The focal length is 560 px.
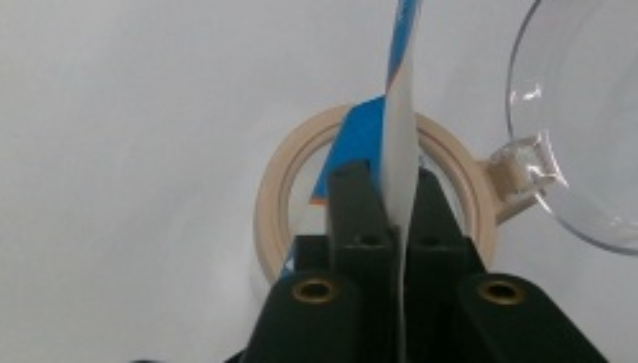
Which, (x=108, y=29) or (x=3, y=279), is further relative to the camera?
(x=108, y=29)

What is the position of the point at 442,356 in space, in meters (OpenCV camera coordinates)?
(0.019, 0.027, 0.083)

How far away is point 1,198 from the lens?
0.26 metres

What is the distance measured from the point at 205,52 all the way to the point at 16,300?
0.487 ft

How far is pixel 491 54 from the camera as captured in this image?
1.049 ft

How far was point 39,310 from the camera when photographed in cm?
24.2

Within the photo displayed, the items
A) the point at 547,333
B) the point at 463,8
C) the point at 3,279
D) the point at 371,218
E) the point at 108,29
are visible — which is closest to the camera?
the point at 547,333

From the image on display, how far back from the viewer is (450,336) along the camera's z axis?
0.08 m

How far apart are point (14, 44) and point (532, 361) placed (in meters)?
0.29

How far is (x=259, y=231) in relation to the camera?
174mm

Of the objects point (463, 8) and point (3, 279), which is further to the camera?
point (463, 8)

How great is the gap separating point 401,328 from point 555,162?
4.40 inches

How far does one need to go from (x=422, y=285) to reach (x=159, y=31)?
249mm

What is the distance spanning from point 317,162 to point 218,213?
95 mm

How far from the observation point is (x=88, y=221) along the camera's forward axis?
0.846 feet

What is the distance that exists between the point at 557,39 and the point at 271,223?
0.331ft

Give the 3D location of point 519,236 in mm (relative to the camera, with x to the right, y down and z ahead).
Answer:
(105, 29, 286)

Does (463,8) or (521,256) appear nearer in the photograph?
(521,256)

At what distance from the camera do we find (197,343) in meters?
0.25

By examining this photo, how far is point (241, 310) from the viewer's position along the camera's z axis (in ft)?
0.83

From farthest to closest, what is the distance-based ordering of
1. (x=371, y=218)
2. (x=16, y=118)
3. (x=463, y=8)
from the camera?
(x=463, y=8), (x=16, y=118), (x=371, y=218)

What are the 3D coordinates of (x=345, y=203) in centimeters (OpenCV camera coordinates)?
(0.5, 0.4, 10.0)

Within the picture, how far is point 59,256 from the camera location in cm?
25.1
